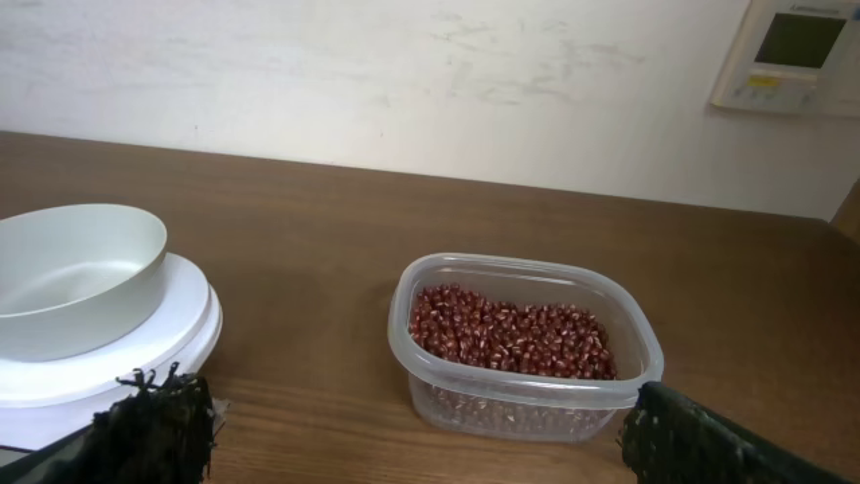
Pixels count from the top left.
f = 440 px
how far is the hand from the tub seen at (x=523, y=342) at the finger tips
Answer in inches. Approximately 8.2 in.
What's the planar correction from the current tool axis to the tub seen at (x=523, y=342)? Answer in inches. Right: 2.5 in; down: 4.3 in.
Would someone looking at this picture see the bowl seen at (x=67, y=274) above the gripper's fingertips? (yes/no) Yes.
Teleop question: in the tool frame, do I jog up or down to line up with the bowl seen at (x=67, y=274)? Down.
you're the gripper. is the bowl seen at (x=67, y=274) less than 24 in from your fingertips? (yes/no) Yes.
